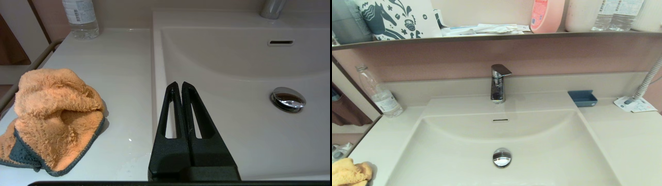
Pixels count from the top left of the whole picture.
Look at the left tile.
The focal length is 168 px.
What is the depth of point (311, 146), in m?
0.29
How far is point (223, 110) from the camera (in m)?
0.34
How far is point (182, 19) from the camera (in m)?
0.39
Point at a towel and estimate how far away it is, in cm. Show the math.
Pixel: (55, 116)
Endpoints: (39, 168), (74, 72)
Apparent size = sqrt((74 - 39)^2 + (168 - 72)^2) = 102 px
Real size: about 12.5 cm
Distance = focal length * real size / apparent size = 168 * 12.5 / 102 = 20.6 cm
